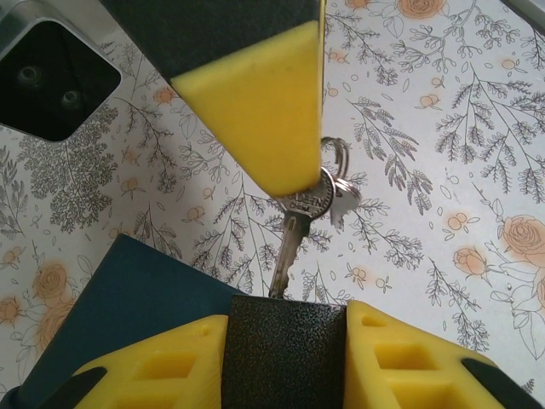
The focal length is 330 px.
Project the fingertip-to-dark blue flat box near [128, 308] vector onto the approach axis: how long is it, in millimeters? about 13 millimeters
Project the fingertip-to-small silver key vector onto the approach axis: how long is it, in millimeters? about 11 millimeters
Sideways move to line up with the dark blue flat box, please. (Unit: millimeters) 50 millimeters left
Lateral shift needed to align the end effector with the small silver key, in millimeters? 3 millimeters right
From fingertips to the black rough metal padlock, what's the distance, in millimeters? about 14 millimeters
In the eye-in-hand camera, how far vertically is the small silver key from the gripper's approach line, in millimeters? 23 millimeters up
